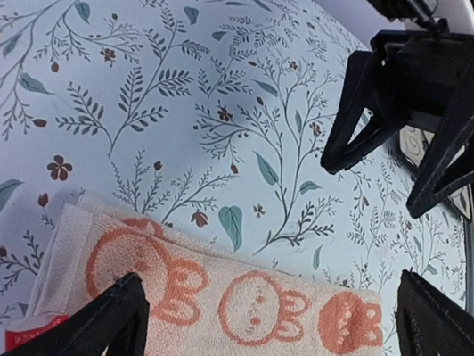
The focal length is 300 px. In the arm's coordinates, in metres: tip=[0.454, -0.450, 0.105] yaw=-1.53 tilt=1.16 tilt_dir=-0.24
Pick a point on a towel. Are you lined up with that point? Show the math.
Towel: at (221, 306)
Spot straight below the gripper: (195, 305)
Gap right in the image ~ 0.018 m
Gap up in the image ~ 0.001 m
Image right, in the arm's axes = (cos(yaw), sin(yaw)) = (cos(-1.53), sin(-1.53)) = (0.041, -0.999)
Image up, in the arm's axes = (-sin(yaw), cos(yaw)) = (0.999, 0.041)
Move = gap right * image right + gap up * image up = 0.018 * (0.041, -0.999) + 0.001 * (0.999, 0.041) = (0.002, -0.018) m
Goal = tip + move = (0.454, -0.450) + (0.002, -0.018) = (0.456, -0.468) m
Distance to move = sqrt(0.002**2 + (-0.018)**2) = 0.018 m
Lined up (within 0.02 m)? 0.018 < 0.02, so yes
